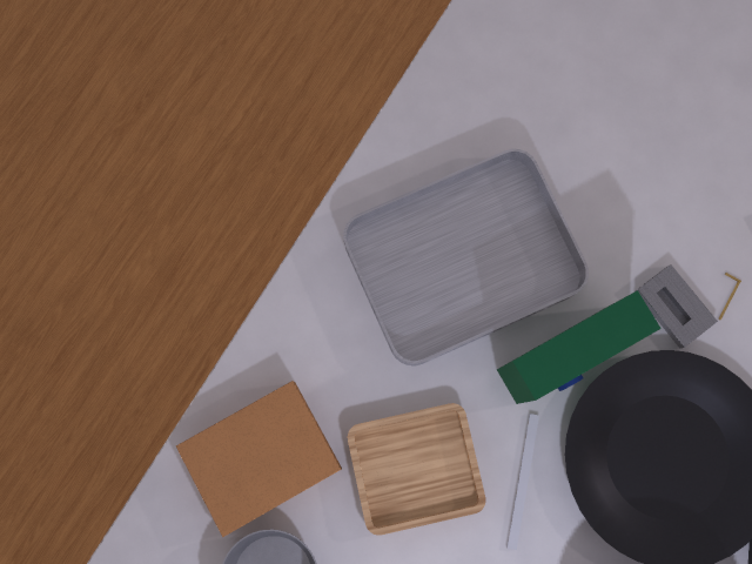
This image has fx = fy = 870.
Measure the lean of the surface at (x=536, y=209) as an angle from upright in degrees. 90 deg
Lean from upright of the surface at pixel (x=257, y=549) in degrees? 89 deg
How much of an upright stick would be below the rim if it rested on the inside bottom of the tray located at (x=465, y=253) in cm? 3.3 cm
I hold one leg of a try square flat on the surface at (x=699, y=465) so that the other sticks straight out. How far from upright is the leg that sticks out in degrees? 0 deg
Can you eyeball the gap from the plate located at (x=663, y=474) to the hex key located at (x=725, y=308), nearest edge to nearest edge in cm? 6.0 cm
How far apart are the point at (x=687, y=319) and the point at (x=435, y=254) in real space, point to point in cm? 33.0 cm
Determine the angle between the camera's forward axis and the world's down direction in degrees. 10 deg
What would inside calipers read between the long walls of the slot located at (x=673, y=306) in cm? 1.5 cm
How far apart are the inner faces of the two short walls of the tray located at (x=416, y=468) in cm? 13.1 cm
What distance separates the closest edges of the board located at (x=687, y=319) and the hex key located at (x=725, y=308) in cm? 0.8 cm
